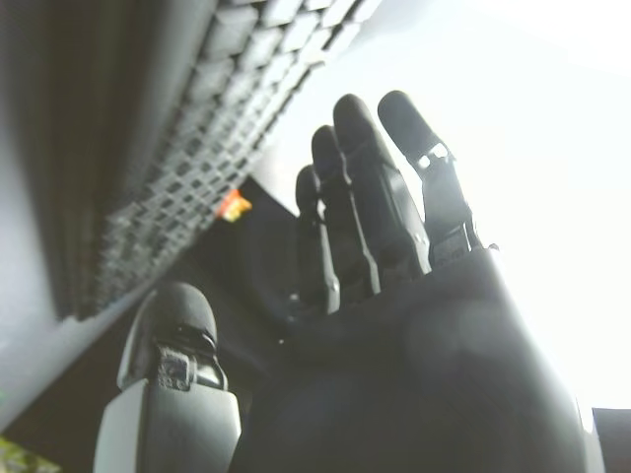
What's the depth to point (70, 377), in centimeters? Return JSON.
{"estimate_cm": 61.7}

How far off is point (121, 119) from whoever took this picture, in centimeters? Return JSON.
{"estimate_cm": 9.9}

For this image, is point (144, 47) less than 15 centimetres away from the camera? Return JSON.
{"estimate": true}

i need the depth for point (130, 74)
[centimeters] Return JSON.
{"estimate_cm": 8.5}

